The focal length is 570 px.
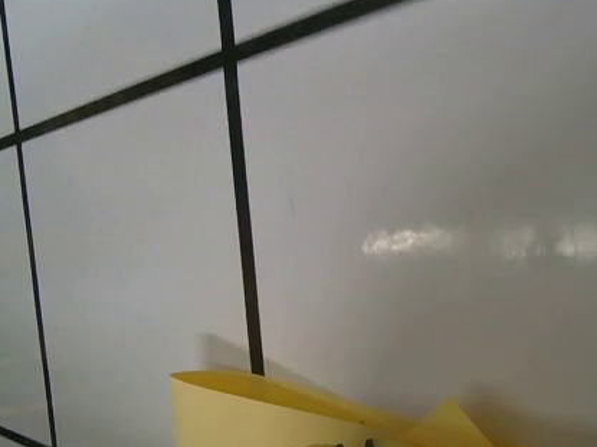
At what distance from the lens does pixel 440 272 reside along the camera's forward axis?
0.08 m

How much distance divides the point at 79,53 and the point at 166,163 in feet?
0.15

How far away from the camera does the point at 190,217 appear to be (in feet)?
0.41

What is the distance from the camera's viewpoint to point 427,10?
84mm

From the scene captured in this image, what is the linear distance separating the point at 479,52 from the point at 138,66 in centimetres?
8.4

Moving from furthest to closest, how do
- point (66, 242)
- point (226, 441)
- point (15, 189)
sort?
point (15, 189), point (66, 242), point (226, 441)

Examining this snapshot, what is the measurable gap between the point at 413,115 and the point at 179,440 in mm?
91

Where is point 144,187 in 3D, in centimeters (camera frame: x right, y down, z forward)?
(-3.6, -0.8, 13.7)

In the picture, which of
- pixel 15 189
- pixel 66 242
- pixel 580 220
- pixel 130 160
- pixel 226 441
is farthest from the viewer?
pixel 15 189

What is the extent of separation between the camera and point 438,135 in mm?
84

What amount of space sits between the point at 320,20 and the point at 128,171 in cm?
6.6

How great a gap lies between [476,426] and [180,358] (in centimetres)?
7.4

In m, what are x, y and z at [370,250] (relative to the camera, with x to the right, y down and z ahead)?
(0.012, 0.005, 0.093)

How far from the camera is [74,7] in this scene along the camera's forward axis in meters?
0.15

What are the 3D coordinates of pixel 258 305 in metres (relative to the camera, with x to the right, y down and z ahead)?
(-0.008, 0.016, 0.113)

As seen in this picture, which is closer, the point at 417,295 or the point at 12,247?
the point at 417,295

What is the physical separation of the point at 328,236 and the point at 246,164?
24mm

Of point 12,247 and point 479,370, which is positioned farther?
point 12,247

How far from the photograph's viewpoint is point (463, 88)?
0.08m

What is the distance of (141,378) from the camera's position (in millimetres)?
144

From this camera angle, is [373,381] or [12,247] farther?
[12,247]

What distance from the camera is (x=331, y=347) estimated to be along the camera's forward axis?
0.10 metres

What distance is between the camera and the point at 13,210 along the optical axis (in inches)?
7.44
